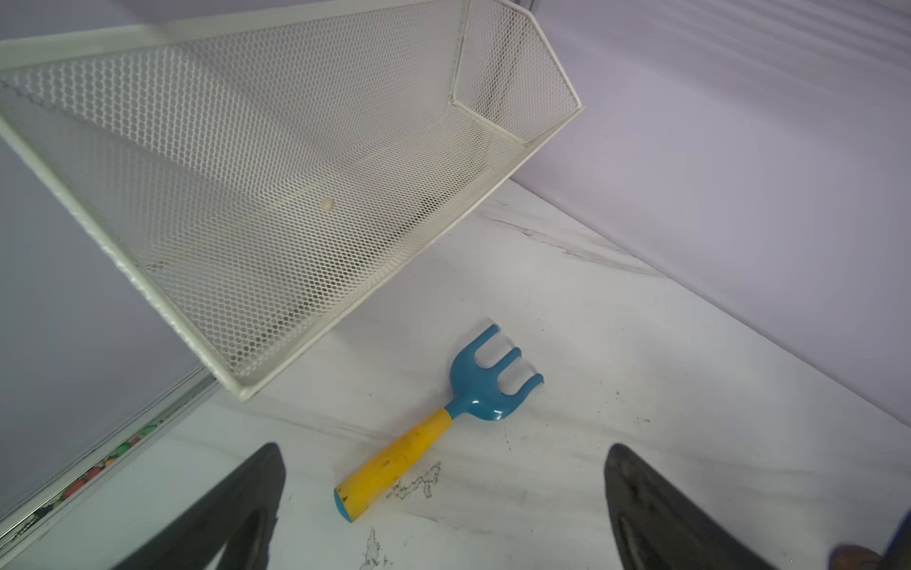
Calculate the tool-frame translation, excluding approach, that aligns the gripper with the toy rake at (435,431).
Left: 0.010 m and down: 0.135 m.

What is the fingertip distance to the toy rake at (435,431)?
Roughly 0.182 m.

